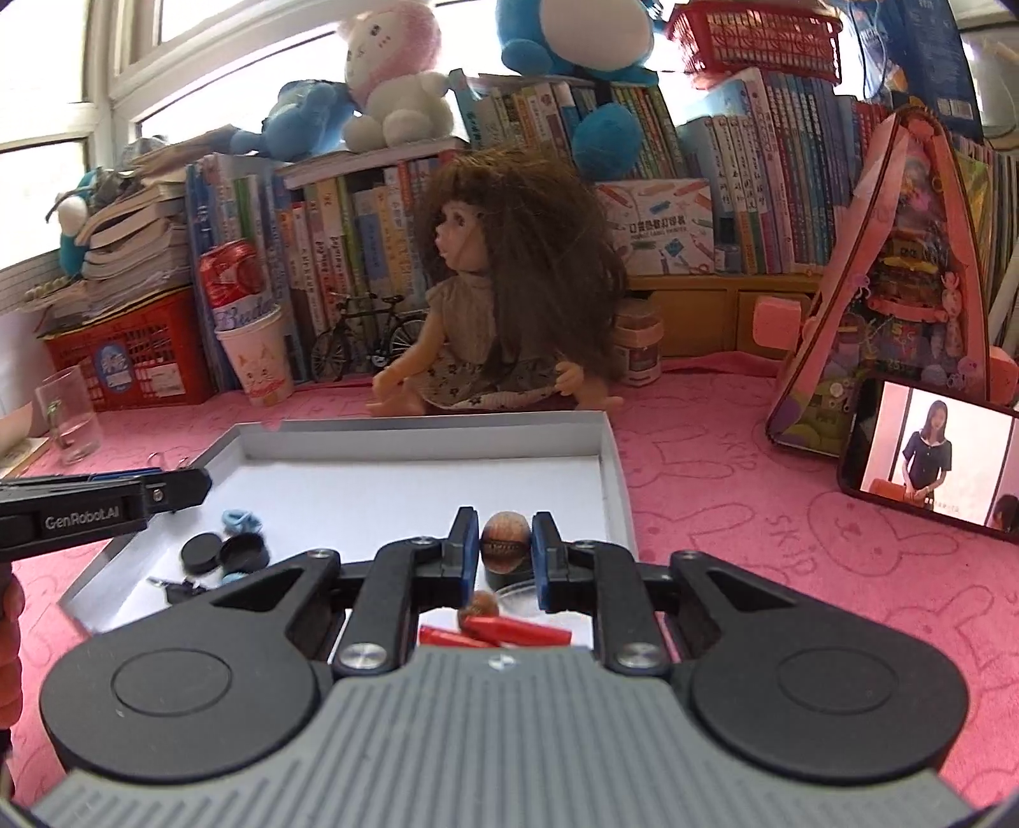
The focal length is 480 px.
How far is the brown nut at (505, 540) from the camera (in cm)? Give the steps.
Physical size ~ 1.7 cm
Endpoints: (505, 511), (505, 573)
Size in the image = 573 - 511 = 62 px
Distance from the camera = focal length * physical size / size in the image = 480 * 1.7 / 62 = 13.2 cm
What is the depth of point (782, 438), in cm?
29.6
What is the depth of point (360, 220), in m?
0.49
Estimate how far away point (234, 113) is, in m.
0.59
